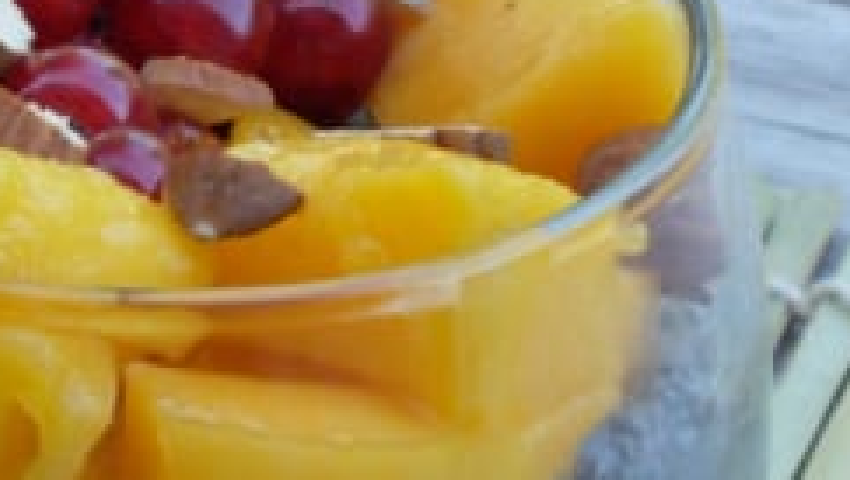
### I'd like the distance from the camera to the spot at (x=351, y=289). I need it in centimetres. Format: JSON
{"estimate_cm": 34.6}

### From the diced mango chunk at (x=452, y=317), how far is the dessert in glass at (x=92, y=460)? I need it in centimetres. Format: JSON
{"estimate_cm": 2.4}

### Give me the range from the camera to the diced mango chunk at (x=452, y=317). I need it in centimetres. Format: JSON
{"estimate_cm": 34.8}

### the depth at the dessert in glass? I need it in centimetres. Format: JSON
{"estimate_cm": 34.5}

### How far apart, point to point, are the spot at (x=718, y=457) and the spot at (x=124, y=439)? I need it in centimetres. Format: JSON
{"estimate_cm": 5.0}

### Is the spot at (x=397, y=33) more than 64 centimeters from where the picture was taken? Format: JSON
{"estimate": false}

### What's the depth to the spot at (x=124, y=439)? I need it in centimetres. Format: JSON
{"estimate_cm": 34.4}

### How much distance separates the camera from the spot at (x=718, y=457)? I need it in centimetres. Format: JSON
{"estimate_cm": 37.4}

